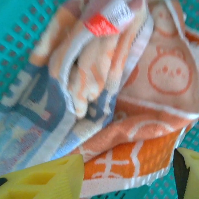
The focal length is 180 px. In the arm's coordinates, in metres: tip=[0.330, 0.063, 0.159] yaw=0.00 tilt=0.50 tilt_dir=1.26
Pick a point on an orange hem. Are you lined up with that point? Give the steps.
Orange hem: pixel (132, 161)
Spot straight below the gripper: (115, 129)
Gap right in the picture ≈ 0.018 m
Gap up in the picture ≈ -0.035 m
Picture right, in the arm's axes = (cos(yaw), sin(yaw)) = (cos(0.00), sin(0.00)) = (1.000, 0.000)
Picture up, in the arm's axes = (-sin(yaw), cos(yaw)) = (0.000, 1.000)
Move = gap right × picture right + gap up × picture up = 0.018 × (1.000, 0.000) + (-0.035) × (0.000, 1.000) = (0.018, -0.035) m
New position = tip + move = (0.330, 0.063) + (0.018, -0.035) = (0.348, 0.028) m
Length of the move = √(0.018² + (-0.035)²) = 0.039 m
Lined up (within 0.02 m)? 0.039 ≥ 0.02, so no
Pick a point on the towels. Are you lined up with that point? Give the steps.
Towels: pixel (163, 74)
Spot straight below the gripper: (115, 129)
Gap right in the picture ≈ 0.051 m
Gap up in the picture ≈ 0.055 m
Picture right, in the arm's axes = (cos(yaw), sin(yaw)) = (cos(0.00), sin(0.00)) = (1.000, 0.000)
Picture up, in the arm's axes = (-sin(yaw), cos(yaw)) = (0.000, 1.000)
Move = gap right × picture right + gap up × picture up = 0.051 × (1.000, 0.000) + 0.055 × (0.000, 1.000) = (0.051, 0.055) m
New position = tip + move = (0.330, 0.063) + (0.051, 0.055) = (0.381, 0.118) m
Length of the move = √(0.051² + 0.055²) = 0.075 m
Lined up (within 0.02 m)? 0.075 ≥ 0.02, so no
